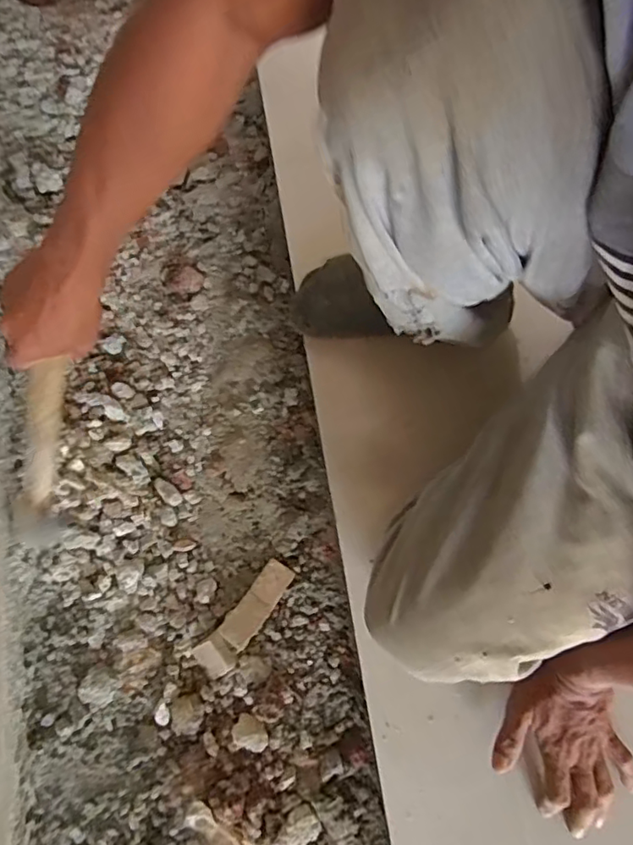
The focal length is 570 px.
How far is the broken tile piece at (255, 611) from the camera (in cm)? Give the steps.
Endpoints: (286, 566), (226, 642)
True span ≈ 10.6 cm
Span in the image = √((286 - 226)² + (642 - 566)²) = 97 px
Distance from the camera = focal length · true span / span in the image = 570 · 10.6 / 97 = 62.3 cm
